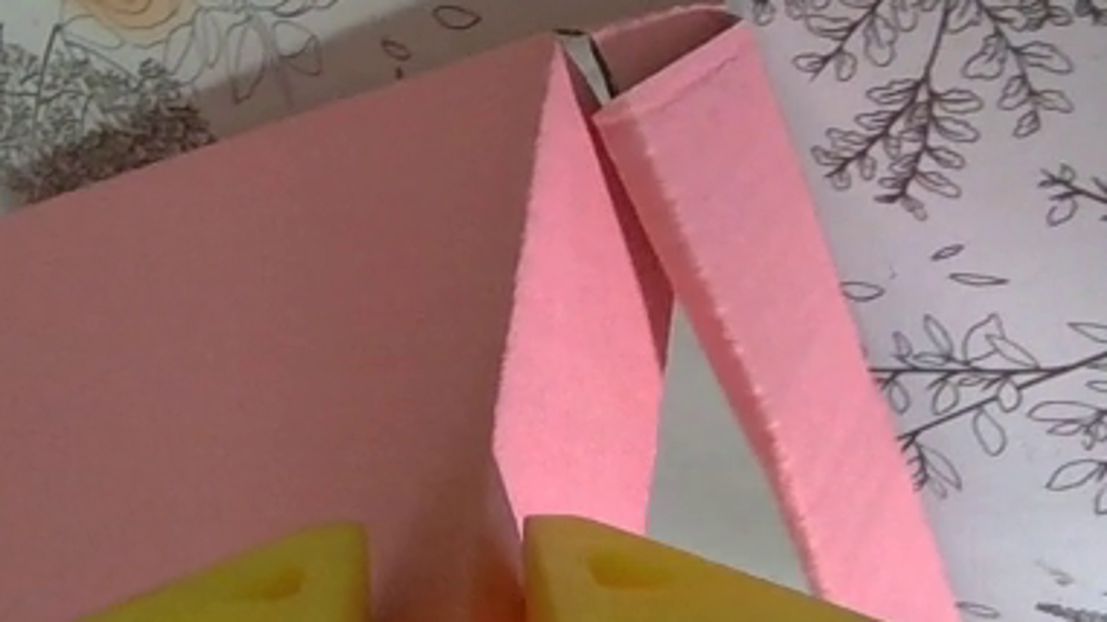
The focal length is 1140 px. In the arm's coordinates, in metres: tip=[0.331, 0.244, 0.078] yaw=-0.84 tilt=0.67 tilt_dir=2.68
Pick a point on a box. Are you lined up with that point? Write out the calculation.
Box: pixel (164, 408)
Where the gripper would land if it went straight down: (512, 491)
Offset right in the image ≈ -0.054 m
Offset up in the image ≈ -0.030 m (measured parallel to the ground, though from here the point appears above the landing spot)
Image right, in the arm's axes = (cos(yaw), sin(yaw)) = (cos(-0.84), sin(-0.84)) = (0.667, -0.745)
Image up, in the arm's axes = (-sin(yaw), cos(yaw)) = (0.745, 0.667)
Move = offset right * image right + offset up * image up = -0.054 * (0.667, -0.745) + (-0.030) * (0.745, 0.667) = (-0.058, 0.020) m
Goal = tip + move = (0.331, 0.244) + (-0.058, 0.020) = (0.273, 0.264) m
Distance to move = sqrt((-0.058)^2 + 0.020^2) = 0.061 m
Lined up (within 0.02 m)? 0.061 >= 0.02, so no
